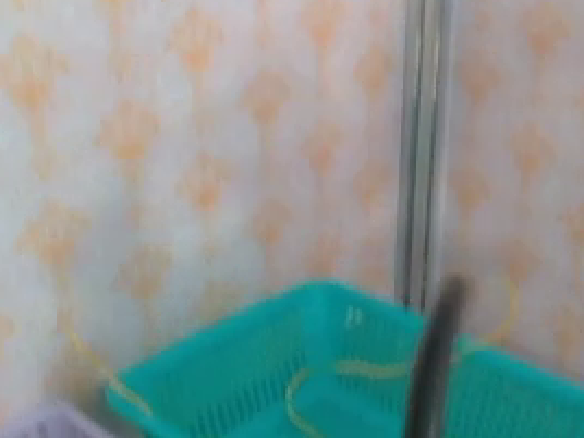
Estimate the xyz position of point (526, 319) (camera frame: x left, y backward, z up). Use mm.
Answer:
(-261, -929, -112)

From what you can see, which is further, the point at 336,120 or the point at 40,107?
the point at 336,120

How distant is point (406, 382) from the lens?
30.97 inches

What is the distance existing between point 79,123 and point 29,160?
1.81 inches

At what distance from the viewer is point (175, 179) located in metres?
0.748

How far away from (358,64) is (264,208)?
17.3 centimetres

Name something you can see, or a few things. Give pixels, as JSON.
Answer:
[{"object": "thin black flexible cable", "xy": [434, 419]}]

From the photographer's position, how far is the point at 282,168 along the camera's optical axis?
2.733 ft

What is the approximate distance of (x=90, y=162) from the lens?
2.250ft

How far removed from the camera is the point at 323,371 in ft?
2.777

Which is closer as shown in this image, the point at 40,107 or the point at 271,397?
the point at 40,107

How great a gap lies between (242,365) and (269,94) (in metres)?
0.245

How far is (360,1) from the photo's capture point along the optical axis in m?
0.835

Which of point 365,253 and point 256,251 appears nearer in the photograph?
point 256,251

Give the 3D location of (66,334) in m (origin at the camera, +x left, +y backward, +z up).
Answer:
(0.177, -0.718, -0.094)

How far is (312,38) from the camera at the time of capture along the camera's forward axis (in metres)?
0.808

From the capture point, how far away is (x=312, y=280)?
914mm

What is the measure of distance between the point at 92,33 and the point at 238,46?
138mm
